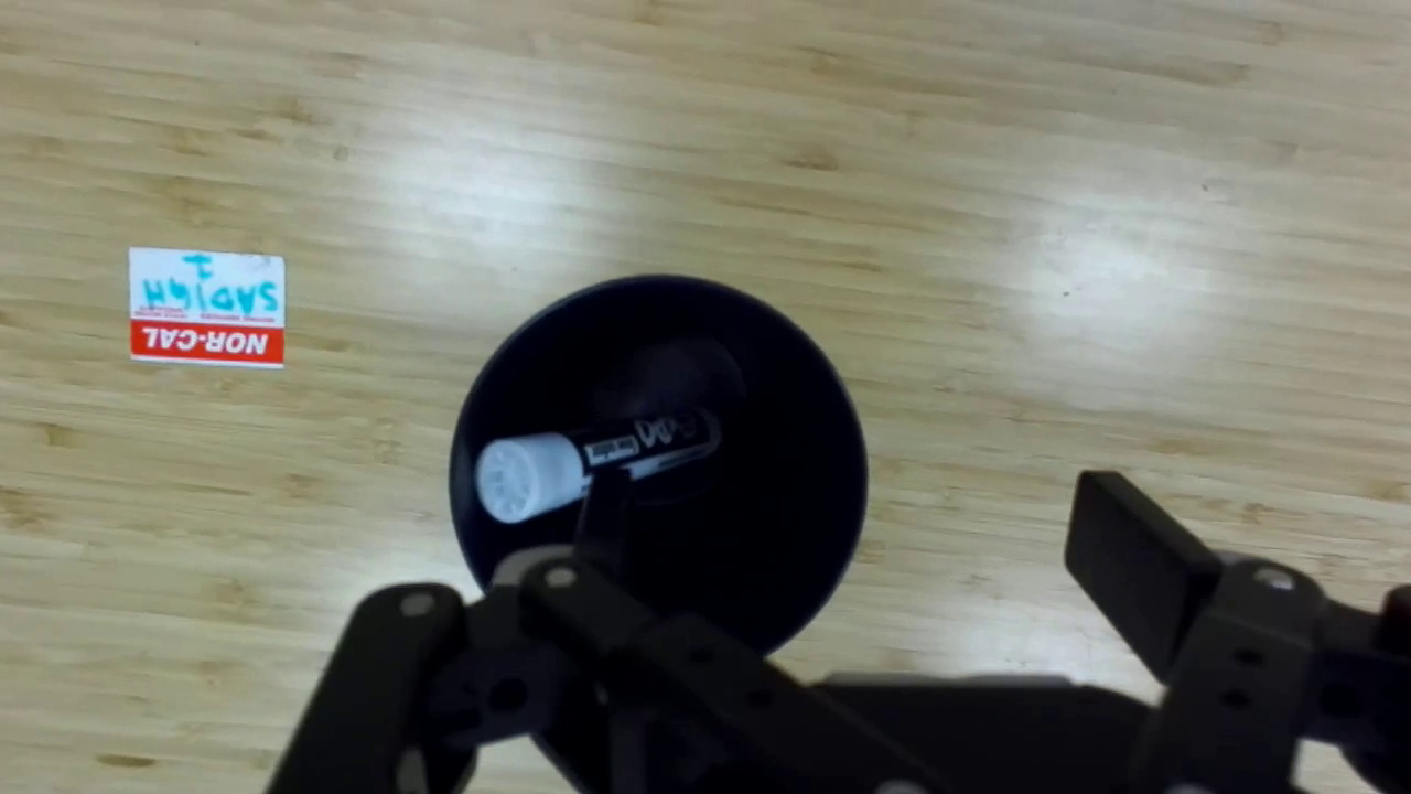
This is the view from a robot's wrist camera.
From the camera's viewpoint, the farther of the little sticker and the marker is the little sticker.
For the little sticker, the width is two inches.
